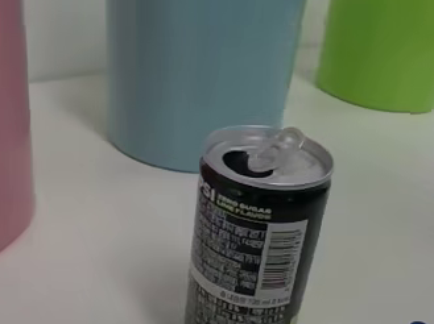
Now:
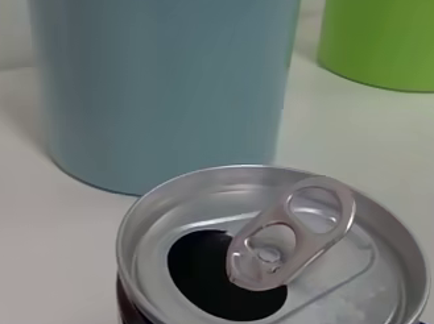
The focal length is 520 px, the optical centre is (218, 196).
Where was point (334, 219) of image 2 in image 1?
[295, 143]
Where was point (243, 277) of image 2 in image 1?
[254, 167]
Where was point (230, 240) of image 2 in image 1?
[249, 155]
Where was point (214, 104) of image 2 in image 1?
[236, 107]
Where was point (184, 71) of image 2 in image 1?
[217, 83]
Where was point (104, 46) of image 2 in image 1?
[165, 64]
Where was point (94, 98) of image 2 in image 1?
[153, 99]
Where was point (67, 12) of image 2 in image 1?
[141, 40]
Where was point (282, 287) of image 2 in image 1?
[271, 170]
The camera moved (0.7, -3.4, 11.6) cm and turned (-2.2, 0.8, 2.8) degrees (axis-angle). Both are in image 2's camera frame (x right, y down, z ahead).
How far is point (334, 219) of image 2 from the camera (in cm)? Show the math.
In image 1: (295, 143)
Lens distortion: small
Without the rotation = (295, 143) rotated by (2.2, -0.8, -2.8) degrees = (285, 119)
Disparity in y = 119 − 219 = -100 px
Pixels from centre = 119 − 196 = -77 px
Depth = (focal length × move down − pixels from centre × move ahead) / disparity = (520 × (-3.4) − (-77) × 11.6) / (-100) = (-1768 − (-893.2)) / (-100) = -874.8 / (-100) = 8.7 cm
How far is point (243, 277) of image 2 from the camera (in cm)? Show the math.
In image 1: (254, 167)
Lens distortion: small
Without the rotation = (254, 167) rotated by (2.2, -0.8, -2.8) degrees = (245, 145)
Disparity in y = 145 − 277 = -132 px
Pixels from centre = 145 − 196 = -51 px
Depth = (focal length × move down − pixels from centre × move ahead) / disparity = (520 × (-3.4) − (-51) × 11.6) / (-132) = (-1768 − (-591.6)) / (-132) = -1176.4 / (-132) = 8.9 cm
